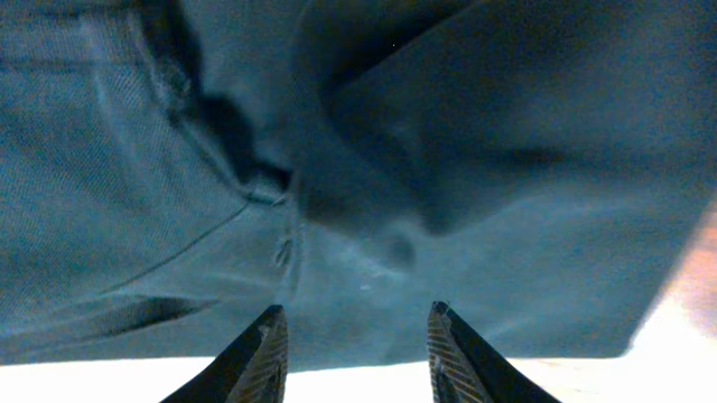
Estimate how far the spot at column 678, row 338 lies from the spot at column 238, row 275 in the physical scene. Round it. 25 cm.
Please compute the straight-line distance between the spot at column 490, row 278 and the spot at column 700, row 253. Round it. 12 cm.
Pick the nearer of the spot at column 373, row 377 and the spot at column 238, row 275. The spot at column 238, row 275.
